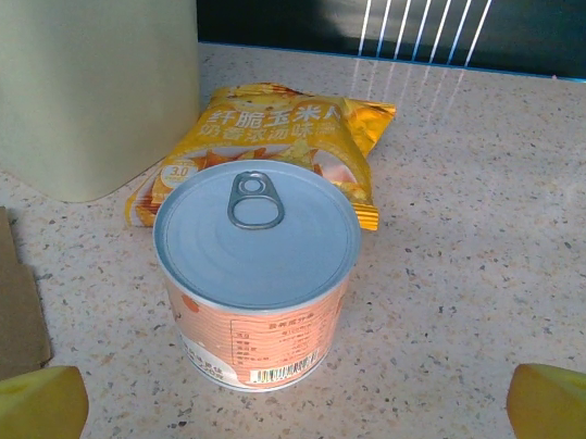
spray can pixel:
not in frame
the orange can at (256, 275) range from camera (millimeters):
140
